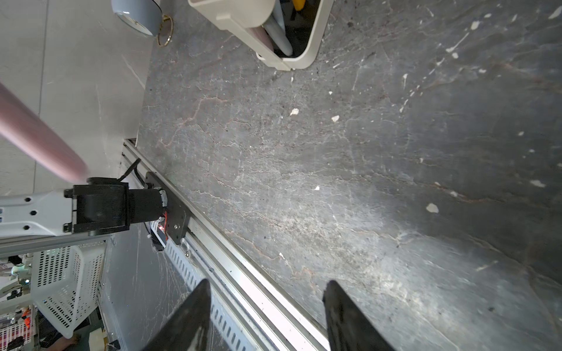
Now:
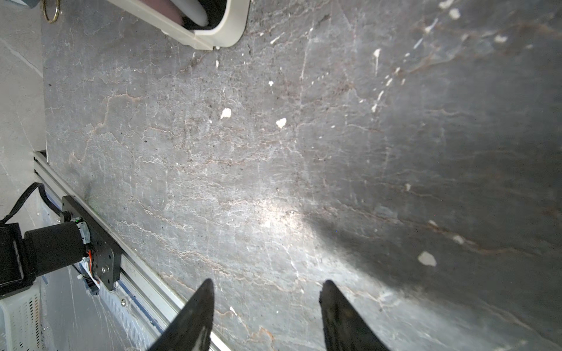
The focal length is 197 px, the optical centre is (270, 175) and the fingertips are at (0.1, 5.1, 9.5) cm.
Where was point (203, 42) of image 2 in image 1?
[286, 65]
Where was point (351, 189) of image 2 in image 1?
[382, 162]
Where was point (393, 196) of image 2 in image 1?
[411, 166]
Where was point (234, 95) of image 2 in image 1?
[302, 100]
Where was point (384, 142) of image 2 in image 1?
[406, 131]
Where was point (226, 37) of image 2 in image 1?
[302, 62]
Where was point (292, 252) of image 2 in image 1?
[335, 208]
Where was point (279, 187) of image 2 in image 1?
[329, 162]
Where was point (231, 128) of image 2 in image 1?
[297, 122]
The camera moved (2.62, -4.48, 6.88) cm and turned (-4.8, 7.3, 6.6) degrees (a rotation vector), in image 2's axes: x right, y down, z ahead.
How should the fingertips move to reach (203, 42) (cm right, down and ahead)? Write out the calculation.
In image 1: (286, 65)
Lens distortion: small
Corrected for the turn = (286, 65) rotated by (4.8, -7.3, -6.6) degrees = (247, 42)
Disparity in x = 247 - 203 = 44 px
Pixels from centre = 247 - 270 = -23 px
Depth = (focal length * move right - pixels from centre * move ahead) / disparity = (197 * 2.62 - (-23) * 6.88) / 44 = (516.14 - (-158.24)) / 44 = 674.38 / 44 = 15.3 cm
Right of the camera ≈ -5.2 cm
Down from the camera ≈ -9.7 cm
Offset = (right, down, depth) - fingertips = (-5.2, -9.7, 15.3) - (0.1, 5.1, 9.5) = (-5.3, -14.8, 5.8) cm
Would closing now pinch that exact spot? no
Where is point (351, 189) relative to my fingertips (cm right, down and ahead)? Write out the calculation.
In image 1: (382, 162)
Lens distortion: small
Corrected for the turn = (382, 162) rotated by (4.8, -7.3, -6.6) degrees = (349, 136)
Disparity in y = 136 - 189 = -53 px
Pixels from centre = 136 - 175 = -39 px
Depth = (focal length * move down - pixels from centre * move ahead) / disparity = (197 * (-4.48) - (-39) * 6.88) / (-53) = (-882.56 - (-268.32)) / (-53) = -614.24 / (-53) = 11.6 cm
Right of the camera = (x - centre x) * depth / focal length = (351 - 270) * 11.6 / 197 = 4.8 cm
Down from the camera = (y - centre y) * depth / focal length = (189 - 175) * 11.6 / 197 = 0.8 cm
Offset = (right, down, depth) - fingertips = (4.8, 0.8, 11.6) - (0.1, 5.1, 9.5) = (4.7, -4.3, 2.1) cm
Would closing now pinch that exact spot? no
